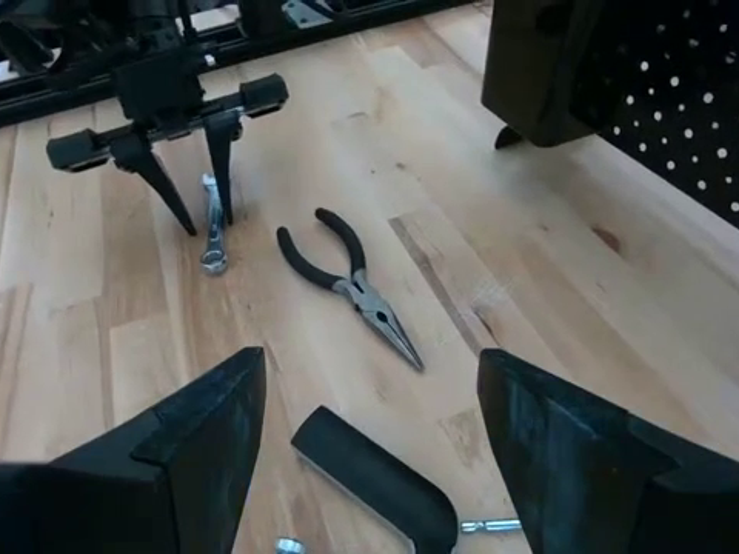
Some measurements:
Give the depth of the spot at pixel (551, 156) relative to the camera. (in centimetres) 44.2
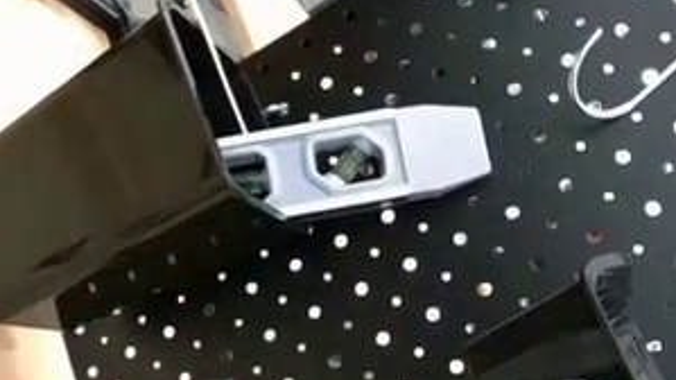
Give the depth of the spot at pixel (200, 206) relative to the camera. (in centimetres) 27.9
